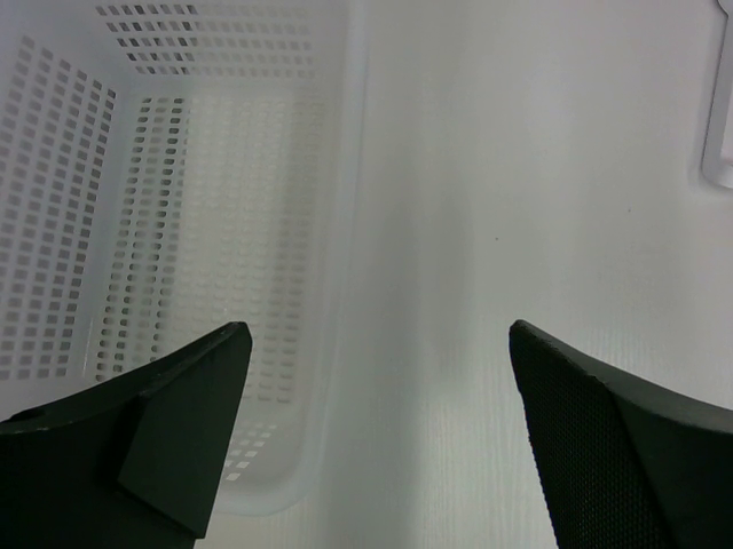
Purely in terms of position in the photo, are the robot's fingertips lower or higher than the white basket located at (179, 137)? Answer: In the photo, the robot's fingertips appear lower than the white basket located at (179, 137).
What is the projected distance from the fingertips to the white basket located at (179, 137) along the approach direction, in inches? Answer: Close to 10.3 inches.
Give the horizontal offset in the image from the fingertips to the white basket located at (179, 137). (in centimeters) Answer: It comes to 17.3 centimeters left.
